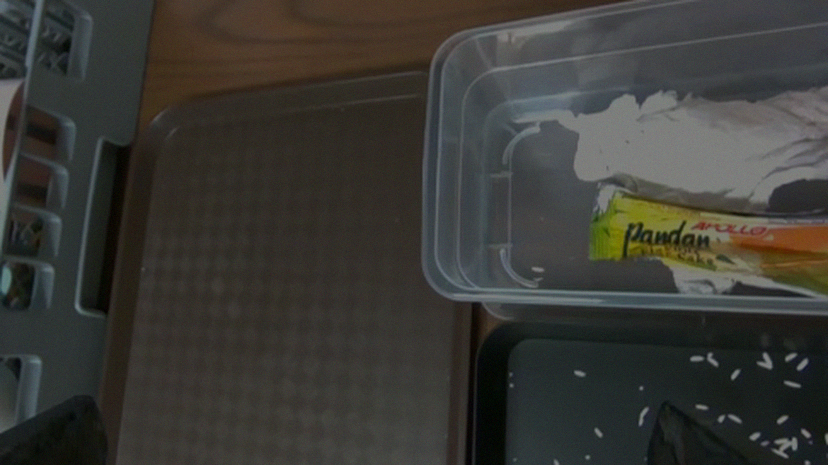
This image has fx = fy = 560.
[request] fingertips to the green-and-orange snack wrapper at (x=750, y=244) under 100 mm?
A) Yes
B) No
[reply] B) No
